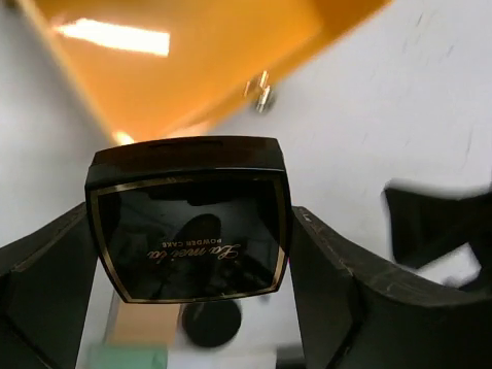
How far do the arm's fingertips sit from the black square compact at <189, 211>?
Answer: about 0.020 m
